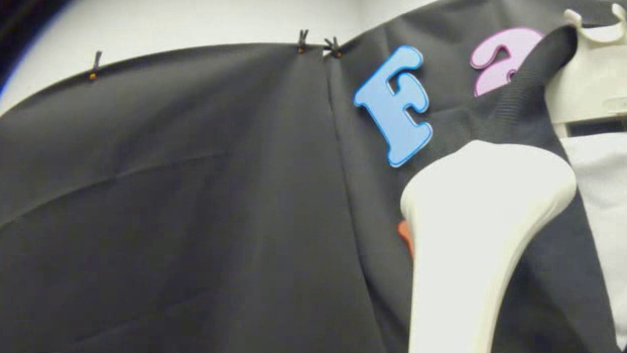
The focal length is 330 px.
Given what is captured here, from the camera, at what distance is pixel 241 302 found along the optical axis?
772mm

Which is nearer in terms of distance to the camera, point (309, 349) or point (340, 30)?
point (309, 349)

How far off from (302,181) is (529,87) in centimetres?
72.5

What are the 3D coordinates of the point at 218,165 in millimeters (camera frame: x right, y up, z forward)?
(-248, 43, 807)

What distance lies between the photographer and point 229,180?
2.674 feet

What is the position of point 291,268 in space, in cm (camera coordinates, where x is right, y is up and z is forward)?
(-6.6, -27.2, 84.1)

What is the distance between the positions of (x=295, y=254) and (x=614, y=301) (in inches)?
30.38

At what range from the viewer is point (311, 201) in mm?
908

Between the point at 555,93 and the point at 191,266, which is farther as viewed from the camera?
the point at 191,266

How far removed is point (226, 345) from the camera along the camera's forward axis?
2.409 ft

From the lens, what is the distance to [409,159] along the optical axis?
2.672ft

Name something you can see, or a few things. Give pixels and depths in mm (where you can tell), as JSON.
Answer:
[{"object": "white garment steamer", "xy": [465, 287], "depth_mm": 105}, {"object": "white hanger", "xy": [625, 76]}]

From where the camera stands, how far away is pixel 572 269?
16.1 centimetres

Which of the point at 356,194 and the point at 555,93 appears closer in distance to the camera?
the point at 555,93

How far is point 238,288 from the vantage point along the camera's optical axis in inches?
30.52

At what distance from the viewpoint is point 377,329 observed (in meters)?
0.886

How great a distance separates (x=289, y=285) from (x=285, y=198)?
26.4cm

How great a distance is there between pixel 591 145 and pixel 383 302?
2.744 ft
